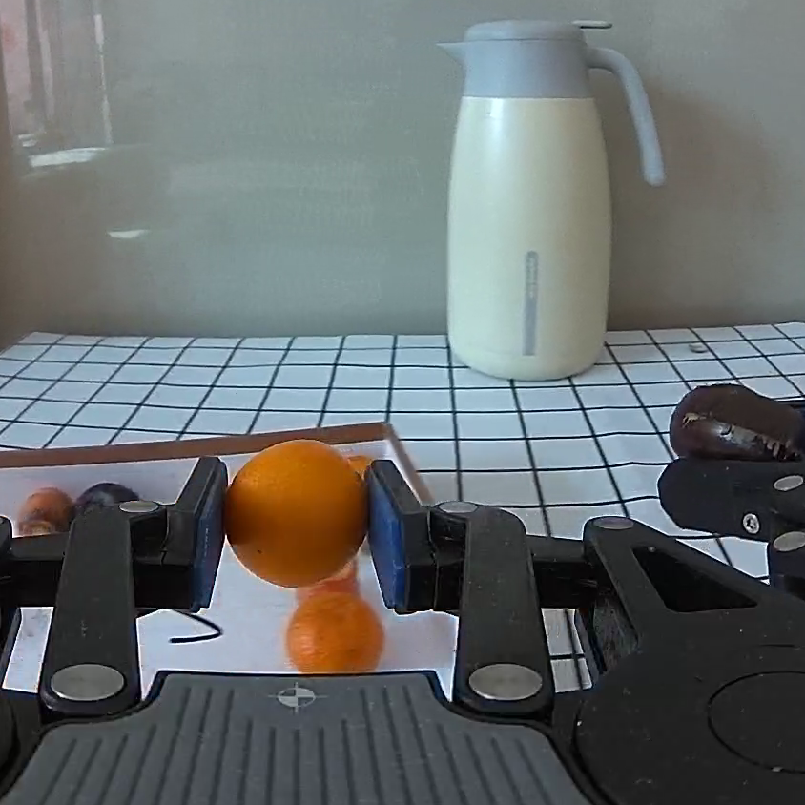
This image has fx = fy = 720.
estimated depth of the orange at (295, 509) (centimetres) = 13.1
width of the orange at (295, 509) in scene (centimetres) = 2.9
